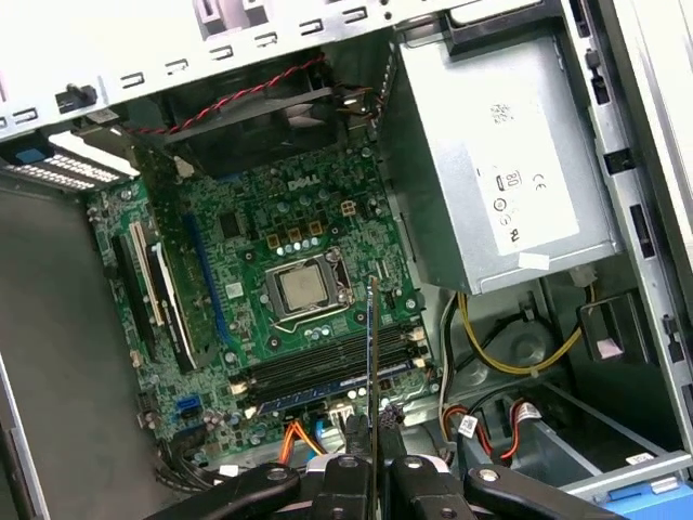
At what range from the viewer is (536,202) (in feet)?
0.71

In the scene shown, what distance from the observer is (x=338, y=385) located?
34.2 centimetres

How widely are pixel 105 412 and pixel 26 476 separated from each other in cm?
10.3

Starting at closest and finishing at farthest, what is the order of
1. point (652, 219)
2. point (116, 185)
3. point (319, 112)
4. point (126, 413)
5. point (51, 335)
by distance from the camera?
1. point (652, 219)
2. point (319, 112)
3. point (51, 335)
4. point (126, 413)
5. point (116, 185)

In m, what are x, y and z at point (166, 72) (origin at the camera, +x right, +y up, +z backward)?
(-0.084, 0.091, -0.200)

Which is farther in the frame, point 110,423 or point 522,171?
point 110,423

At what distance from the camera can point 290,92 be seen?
0.22 m

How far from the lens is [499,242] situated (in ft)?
0.71

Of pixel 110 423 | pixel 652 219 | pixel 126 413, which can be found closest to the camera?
pixel 652 219

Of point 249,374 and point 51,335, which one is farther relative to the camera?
point 249,374

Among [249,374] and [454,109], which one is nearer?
[454,109]

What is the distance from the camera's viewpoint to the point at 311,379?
1.160 feet

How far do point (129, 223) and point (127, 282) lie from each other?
0.162 ft

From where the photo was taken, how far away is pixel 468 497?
3.98 inches

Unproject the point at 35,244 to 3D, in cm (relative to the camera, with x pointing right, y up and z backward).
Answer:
(-21.2, 1.5, -29.1)

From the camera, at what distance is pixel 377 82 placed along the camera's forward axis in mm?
275

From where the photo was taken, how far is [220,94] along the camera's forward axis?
0.701ft

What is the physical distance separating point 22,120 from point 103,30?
0.22 meters

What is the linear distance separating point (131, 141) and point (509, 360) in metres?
0.34

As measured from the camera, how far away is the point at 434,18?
210 mm

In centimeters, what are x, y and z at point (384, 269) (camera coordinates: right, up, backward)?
(3.3, -0.3, -35.9)

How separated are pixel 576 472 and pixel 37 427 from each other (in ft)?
1.03

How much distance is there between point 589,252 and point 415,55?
0.13m
